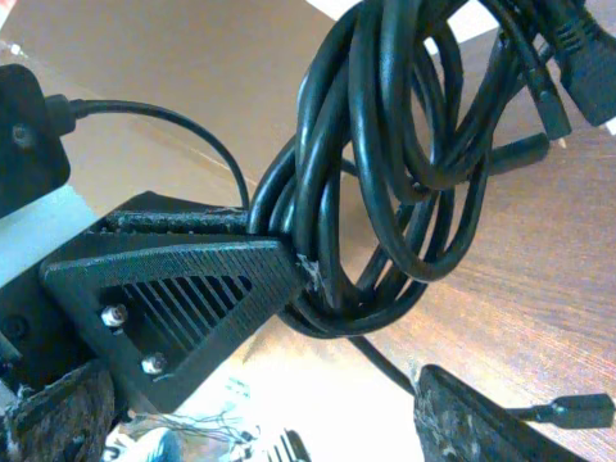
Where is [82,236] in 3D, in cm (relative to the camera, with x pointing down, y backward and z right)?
(0.2, -13.3, -7.6)

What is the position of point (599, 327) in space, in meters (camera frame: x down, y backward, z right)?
(0.078, -0.357, 0.233)

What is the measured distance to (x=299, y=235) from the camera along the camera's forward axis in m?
0.108

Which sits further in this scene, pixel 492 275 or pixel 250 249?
pixel 492 275

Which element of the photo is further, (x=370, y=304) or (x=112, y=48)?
(x=112, y=48)

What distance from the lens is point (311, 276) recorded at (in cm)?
11.4

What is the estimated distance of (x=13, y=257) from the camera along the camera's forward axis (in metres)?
0.134

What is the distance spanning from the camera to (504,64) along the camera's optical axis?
0.444 ft

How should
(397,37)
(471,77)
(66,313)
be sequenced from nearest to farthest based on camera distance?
(397,37)
(66,313)
(471,77)

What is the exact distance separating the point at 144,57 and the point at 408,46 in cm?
87.0

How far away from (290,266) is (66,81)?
88.4cm

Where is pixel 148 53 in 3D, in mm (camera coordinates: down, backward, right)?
(-364, -822, -328)

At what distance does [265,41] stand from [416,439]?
2.594ft

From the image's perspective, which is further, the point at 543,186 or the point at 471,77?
the point at 471,77

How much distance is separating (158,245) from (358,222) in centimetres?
70.6

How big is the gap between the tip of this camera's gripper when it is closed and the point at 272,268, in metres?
0.030

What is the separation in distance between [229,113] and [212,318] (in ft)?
2.707

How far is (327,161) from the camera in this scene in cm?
10.0

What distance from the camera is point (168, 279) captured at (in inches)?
4.68

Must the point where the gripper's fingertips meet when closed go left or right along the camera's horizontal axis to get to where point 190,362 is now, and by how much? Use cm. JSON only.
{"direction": "left", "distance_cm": 2.7}

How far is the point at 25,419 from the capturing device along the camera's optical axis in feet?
0.198

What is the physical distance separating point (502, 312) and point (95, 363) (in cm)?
43.4

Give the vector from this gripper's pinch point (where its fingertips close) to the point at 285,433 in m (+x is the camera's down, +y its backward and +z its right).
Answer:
(0.280, -0.552, -0.026)

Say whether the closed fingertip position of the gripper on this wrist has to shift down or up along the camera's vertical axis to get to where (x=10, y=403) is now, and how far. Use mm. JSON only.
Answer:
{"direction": "down", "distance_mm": 19}

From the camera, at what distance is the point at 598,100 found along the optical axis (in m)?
0.141

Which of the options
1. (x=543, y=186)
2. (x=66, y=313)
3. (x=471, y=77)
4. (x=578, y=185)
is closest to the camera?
(x=66, y=313)

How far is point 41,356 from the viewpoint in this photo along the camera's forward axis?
0.120 meters
